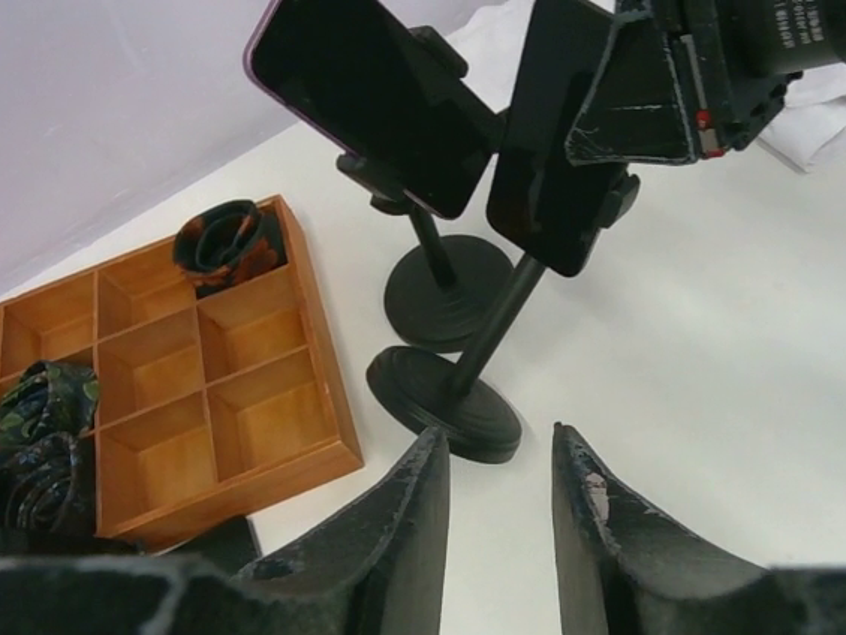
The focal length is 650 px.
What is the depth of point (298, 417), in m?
0.50
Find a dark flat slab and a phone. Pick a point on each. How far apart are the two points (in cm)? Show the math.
Dark flat slab: at (545, 165), depth ≈ 34.0 cm
Phone: at (373, 98), depth ≈ 33.1 cm
Gap in the image plane ≈ 9.5 cm
Depth gap = 34.0 - 33.1 = 0.9 cm
Total distance = √(gap in the image plane² + depth gap²) = √(9.5² + 0.9²) = 9.5 cm
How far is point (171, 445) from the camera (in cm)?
50.9
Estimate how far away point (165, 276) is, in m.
0.59
